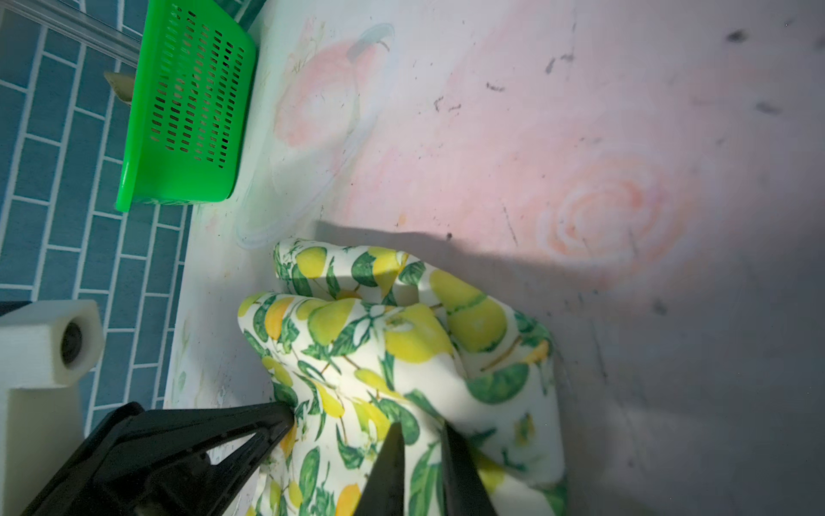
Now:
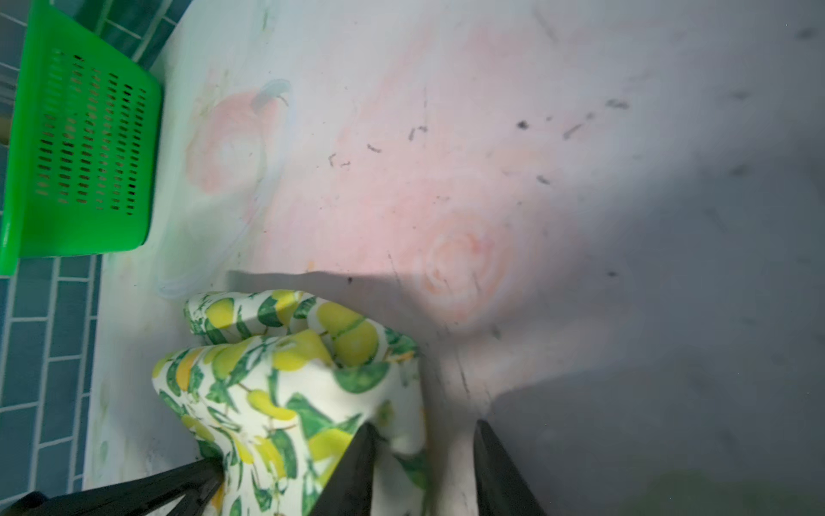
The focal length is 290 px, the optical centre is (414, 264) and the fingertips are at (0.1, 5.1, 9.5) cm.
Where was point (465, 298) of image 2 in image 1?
[612, 262]
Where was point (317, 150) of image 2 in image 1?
[421, 95]
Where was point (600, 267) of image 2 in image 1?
out of view
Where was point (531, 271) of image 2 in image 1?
[729, 230]
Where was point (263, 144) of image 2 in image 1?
[357, 94]
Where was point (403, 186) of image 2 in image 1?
[531, 128]
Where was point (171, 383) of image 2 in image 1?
[258, 327]
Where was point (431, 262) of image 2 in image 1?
[564, 217]
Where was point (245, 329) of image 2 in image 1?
[335, 283]
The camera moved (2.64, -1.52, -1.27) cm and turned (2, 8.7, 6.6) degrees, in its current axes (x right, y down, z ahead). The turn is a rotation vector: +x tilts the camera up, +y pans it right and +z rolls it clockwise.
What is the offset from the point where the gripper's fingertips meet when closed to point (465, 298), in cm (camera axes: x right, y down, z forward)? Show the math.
Same point in image 1: (612, 262)
Lens distortion: small
With the camera's turn undone = (612, 262) rotated by (-2, -8.7, -6.6) degrees = (552, 253)
Disparity in x = 552 - 465 = 87 px
Pixels from centre = 552 - 414 = 138 px
Depth = (focal length × move right - pixels from centre × move ahead) / disparity = (290 × 2.64 - 138 × (-1.27)) / 87 = (765.6 - (-175.26)) / 87 = 940.86 / 87 = 10.8 cm
Right of the camera = (x - centre x) × depth / focal length = (465 - 414) × 10.8 / 290 = 1.9 cm
Down from the camera = (y - centre y) × depth / focal length = (298 - 264) × 10.8 / 290 = 1.3 cm
Offset = (right, down, depth) - fingertips = (1.9, 1.3, 10.8) - (0.1, 5.1, 9.5) = (1.8, -3.8, 1.3) cm
Is that point where the fingertips would close? no
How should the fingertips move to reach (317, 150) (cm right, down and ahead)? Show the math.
Same point in image 1: (421, 95)
Lens distortion: small
With the camera's turn undone = (421, 95) rotated by (-2, -8.7, -6.6) degrees = (358, 109)
Disparity in x = 358 - 317 = 41 px
Pixels from centre = 358 - 414 = -56 px
Depth = (focal length × move right - pixels from centre × move ahead) / disparity = (290 × 2.64 - (-56) × (-1.27)) / 41 = (765.6 - 71.12) / 41 = 694.48 / 41 = 16.9 cm
Right of the camera ≈ -5.7 cm
Down from the camera ≈ -6.3 cm
Offset = (right, down, depth) - fingertips = (-5.7, -6.3, 16.9) - (0.1, 5.1, 9.5) = (-5.8, -11.4, 7.4) cm
Is that point where the fingertips would close? no
